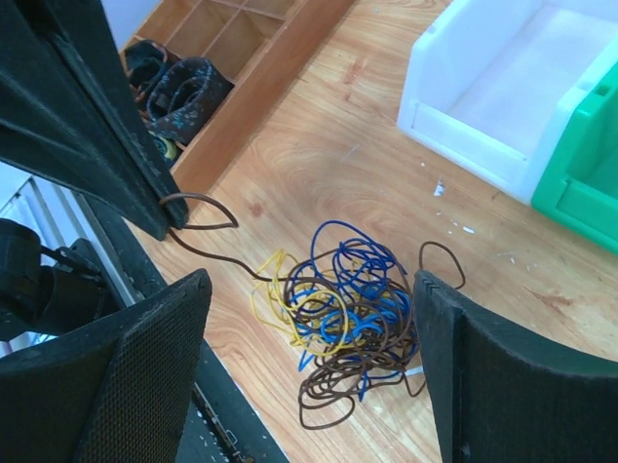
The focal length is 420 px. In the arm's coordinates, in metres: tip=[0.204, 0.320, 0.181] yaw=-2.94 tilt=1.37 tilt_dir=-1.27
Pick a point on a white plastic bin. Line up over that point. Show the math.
White plastic bin: pixel (513, 56)
Spot straight below the gripper: (423, 359)
Error right in the image ≈ 0.102 m
Error up in the image ≈ 0.234 m
Image right, in the arm's axes = (cos(yaw), sin(yaw)) = (cos(-2.94), sin(-2.94)) = (-0.980, -0.200)
Image up, in the arm's axes = (-sin(yaw), cos(yaw)) = (0.200, -0.980)
Move = error right × image right + error up × image up = 0.102 × (-0.980, -0.200) + 0.234 × (0.200, -0.980) = (-0.053, -0.250) m
Target = tip + move = (0.204, 0.320) + (-0.053, -0.250) = (0.151, 0.070) m
Length of the move = √((-0.053)² + (-0.250)²) = 0.256 m
Lined up already (within 0.02 m)? 0.256 ≥ 0.02, so no
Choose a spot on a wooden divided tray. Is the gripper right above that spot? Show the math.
Wooden divided tray: pixel (256, 33)
Spot straight below the gripper: (423, 359)
Error right in the image ≈ -0.153 m
Error up in the image ≈ 0.375 m
Image right, in the arm's axes = (cos(yaw), sin(yaw)) = (cos(-2.94), sin(-2.94)) = (-0.980, -0.200)
Image up, in the arm's axes = (-sin(yaw), cos(yaw)) = (0.200, -0.980)
Move = error right × image right + error up × image up = -0.153 × (-0.980, -0.200) + 0.375 × (0.200, -0.980) = (0.225, -0.337) m
Target = tip + move = (0.204, 0.320) + (0.225, -0.337) = (0.429, -0.017) m
Length of the move = √(0.225² + (-0.337)²) = 0.405 m
Lined up (within 0.02 m)? 0.405 ≥ 0.02, so no
